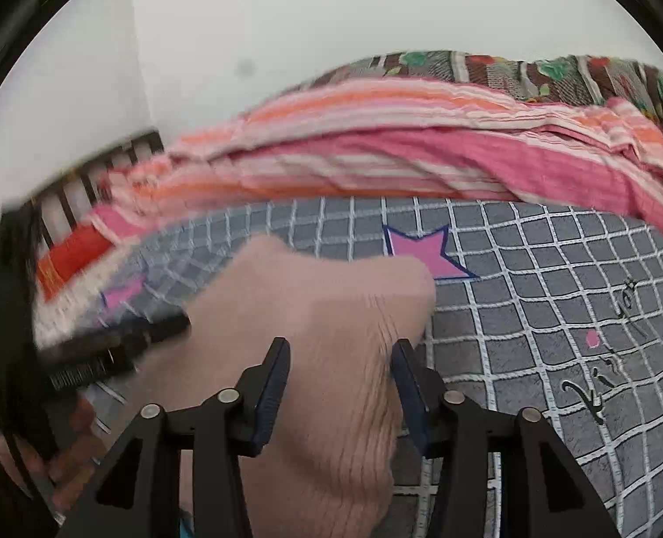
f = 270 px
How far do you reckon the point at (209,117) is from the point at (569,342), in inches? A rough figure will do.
46 inches.
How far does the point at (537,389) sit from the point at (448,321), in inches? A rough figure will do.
4 inches.
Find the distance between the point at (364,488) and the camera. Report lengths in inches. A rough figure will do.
3 inches.
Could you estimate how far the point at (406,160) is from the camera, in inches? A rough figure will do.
14 inches.
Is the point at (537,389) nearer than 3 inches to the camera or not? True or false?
False.
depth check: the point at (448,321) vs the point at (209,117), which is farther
The point at (209,117).
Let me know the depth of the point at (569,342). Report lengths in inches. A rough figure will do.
6 inches.
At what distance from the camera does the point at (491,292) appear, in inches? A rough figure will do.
9 inches.
